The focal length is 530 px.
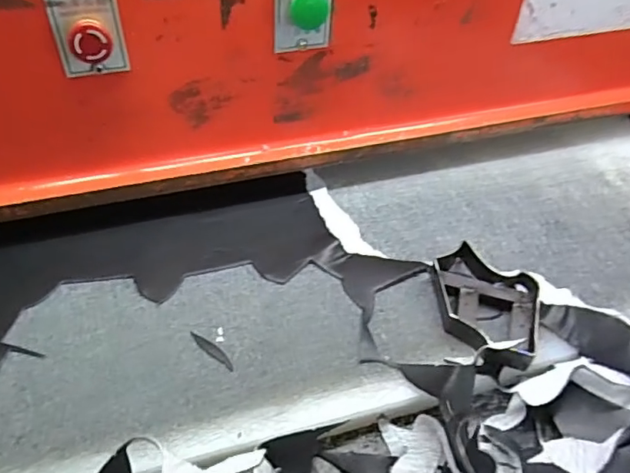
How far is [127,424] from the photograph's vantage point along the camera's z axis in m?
0.474

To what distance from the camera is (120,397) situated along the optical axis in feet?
1.616

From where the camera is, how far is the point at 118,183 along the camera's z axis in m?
0.588

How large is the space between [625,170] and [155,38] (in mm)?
667

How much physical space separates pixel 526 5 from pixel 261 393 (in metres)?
0.529

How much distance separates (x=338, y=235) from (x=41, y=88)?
35.5 centimetres

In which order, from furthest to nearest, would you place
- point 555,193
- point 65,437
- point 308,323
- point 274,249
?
point 555,193 → point 274,249 → point 308,323 → point 65,437

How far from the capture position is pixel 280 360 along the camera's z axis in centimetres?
52.9

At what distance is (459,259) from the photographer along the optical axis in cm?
63.4

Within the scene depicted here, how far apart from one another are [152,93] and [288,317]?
0.277 metres

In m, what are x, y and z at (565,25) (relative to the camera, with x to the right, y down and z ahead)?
(0.307, -0.259, 0.665)

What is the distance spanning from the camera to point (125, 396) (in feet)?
1.620

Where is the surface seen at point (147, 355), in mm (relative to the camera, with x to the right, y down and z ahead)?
(-167, 118, 524)

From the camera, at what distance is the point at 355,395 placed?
510 millimetres

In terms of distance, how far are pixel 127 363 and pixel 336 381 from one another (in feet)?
0.676

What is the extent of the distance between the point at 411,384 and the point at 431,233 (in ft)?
0.714

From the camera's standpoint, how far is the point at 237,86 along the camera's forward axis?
1.911 feet

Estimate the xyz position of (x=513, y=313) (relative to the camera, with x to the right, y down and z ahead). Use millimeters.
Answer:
(210, 82, 570)

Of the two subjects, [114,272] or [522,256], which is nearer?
[114,272]

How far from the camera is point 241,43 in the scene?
1.801 ft

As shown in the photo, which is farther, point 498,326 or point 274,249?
point 274,249

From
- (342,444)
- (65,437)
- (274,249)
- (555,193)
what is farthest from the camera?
(555,193)

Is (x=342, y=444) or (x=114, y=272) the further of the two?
(x=114, y=272)
